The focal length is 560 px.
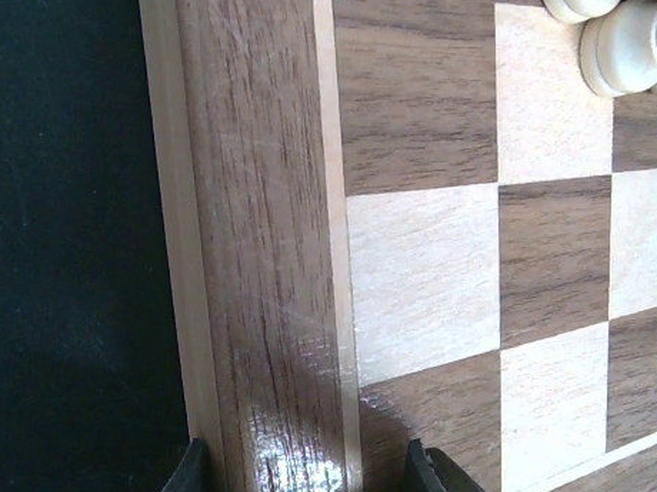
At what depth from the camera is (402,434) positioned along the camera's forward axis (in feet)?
0.303

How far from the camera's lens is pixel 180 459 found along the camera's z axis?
8.0 centimetres

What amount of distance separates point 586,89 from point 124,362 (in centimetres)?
9.7

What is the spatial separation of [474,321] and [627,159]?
49mm

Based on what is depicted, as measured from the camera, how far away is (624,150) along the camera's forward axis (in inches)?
4.52

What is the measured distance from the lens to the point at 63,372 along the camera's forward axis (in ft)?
0.291

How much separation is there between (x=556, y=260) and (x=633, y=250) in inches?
0.93

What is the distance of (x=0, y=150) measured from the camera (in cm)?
8.3

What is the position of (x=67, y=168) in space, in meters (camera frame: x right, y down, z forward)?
(-0.041, -0.012, 0.088)

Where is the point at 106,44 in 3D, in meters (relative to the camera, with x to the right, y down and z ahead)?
(-0.036, -0.032, 0.090)

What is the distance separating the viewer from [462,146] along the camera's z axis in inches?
3.70

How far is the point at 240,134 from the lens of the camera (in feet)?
0.247

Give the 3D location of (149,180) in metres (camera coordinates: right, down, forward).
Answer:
(-0.030, -0.011, 0.094)

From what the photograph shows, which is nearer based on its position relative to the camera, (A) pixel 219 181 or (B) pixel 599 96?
(A) pixel 219 181

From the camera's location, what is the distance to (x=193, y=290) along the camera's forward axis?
8.2 centimetres

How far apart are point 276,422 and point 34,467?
1.67 inches

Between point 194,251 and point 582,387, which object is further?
point 582,387

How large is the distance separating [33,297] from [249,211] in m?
0.039

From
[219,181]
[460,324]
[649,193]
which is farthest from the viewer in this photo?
[649,193]

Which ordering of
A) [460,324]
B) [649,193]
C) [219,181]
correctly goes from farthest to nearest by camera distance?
[649,193] → [460,324] → [219,181]

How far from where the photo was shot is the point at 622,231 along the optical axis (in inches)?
4.58

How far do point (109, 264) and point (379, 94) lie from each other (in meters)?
0.051

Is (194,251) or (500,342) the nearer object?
(194,251)
